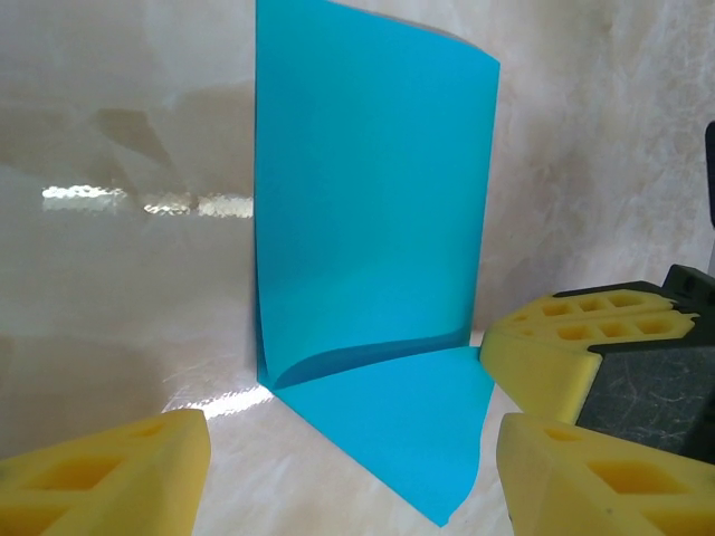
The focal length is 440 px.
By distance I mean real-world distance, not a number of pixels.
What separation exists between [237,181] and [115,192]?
26mm

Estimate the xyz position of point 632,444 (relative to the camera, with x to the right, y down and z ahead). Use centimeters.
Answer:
(4.8, 2.9, 7.3)

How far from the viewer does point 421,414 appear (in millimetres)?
167

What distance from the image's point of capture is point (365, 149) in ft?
0.410

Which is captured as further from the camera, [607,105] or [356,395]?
[607,105]

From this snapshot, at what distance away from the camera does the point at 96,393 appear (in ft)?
0.293

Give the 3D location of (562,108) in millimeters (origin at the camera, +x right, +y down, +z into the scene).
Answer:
(97, -74, 199)

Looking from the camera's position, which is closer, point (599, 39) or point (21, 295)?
point (21, 295)

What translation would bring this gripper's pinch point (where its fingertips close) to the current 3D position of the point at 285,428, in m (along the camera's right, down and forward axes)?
(-0.019, 0.010, 0.031)

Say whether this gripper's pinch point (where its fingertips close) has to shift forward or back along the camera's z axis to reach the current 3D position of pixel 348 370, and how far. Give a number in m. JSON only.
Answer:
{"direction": "forward", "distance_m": 0.043}

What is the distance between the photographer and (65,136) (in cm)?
7.7

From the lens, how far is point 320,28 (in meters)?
0.108

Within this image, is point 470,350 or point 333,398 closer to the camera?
point 333,398

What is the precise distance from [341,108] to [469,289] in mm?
90

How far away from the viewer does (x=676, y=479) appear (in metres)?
0.064

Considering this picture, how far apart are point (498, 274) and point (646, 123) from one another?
17.9cm

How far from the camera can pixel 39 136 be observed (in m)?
0.075

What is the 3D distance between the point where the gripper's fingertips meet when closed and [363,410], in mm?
53

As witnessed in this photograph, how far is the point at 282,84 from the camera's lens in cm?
10.4

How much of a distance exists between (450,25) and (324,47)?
0.054 meters

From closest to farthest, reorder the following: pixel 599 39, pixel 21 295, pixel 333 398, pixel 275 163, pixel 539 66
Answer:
pixel 21 295, pixel 275 163, pixel 333 398, pixel 539 66, pixel 599 39

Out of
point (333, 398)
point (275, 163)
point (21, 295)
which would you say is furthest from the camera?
point (333, 398)

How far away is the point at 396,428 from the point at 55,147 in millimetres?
132

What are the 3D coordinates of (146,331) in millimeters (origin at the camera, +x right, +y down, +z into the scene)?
(-43, 13, 94)

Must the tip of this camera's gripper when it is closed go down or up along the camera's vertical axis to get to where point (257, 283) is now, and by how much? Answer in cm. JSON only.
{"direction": "up", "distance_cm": 3.1}

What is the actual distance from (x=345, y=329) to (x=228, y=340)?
38 millimetres

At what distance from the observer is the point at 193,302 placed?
0.326 feet
